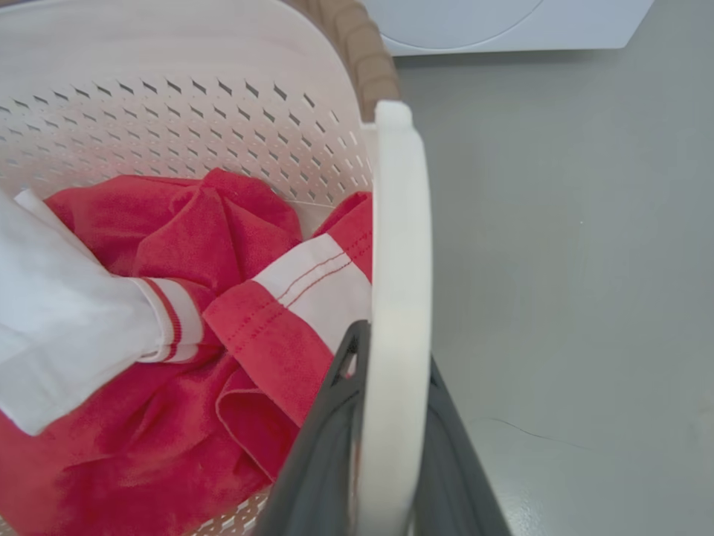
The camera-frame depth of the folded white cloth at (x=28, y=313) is 14cm.
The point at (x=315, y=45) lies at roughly 11cm from the camera.
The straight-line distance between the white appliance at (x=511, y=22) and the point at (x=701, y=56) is 12cm.
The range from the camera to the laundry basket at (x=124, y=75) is 15cm.
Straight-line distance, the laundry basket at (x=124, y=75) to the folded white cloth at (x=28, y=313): 10cm.
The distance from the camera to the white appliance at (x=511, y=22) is 19cm.
